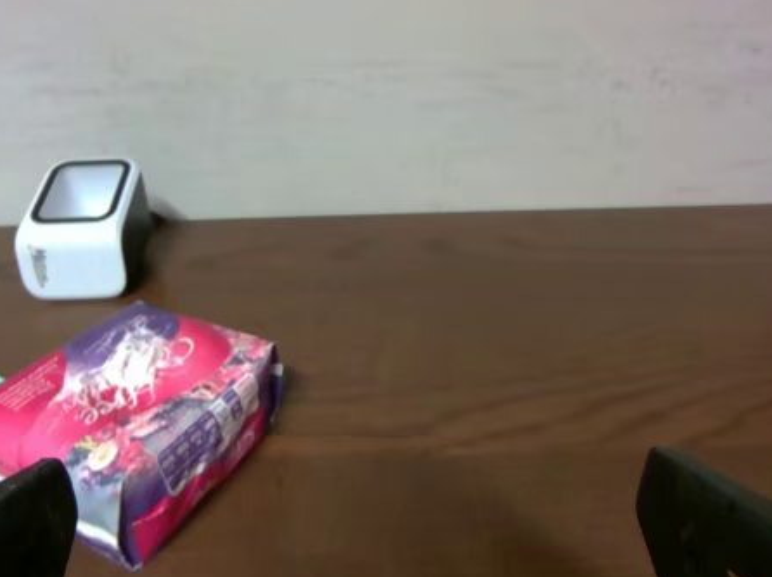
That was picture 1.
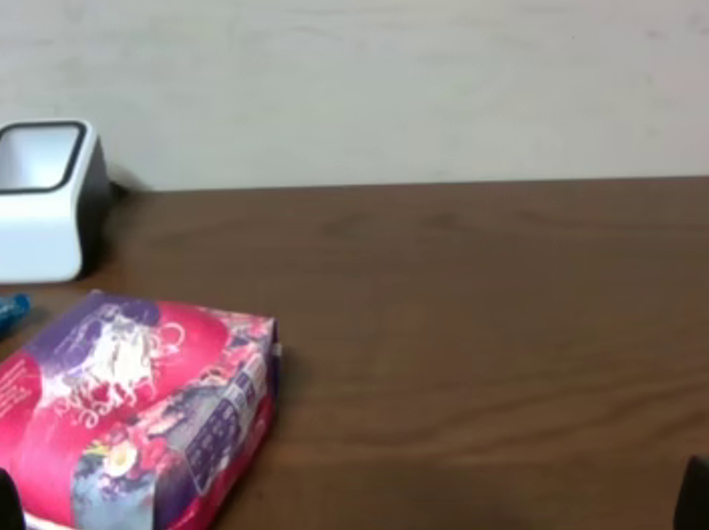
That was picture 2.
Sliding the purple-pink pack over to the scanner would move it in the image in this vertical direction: up.
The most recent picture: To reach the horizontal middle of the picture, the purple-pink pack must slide right.
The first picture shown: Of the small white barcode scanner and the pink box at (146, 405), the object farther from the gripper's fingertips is the small white barcode scanner.
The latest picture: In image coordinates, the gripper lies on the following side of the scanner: right.
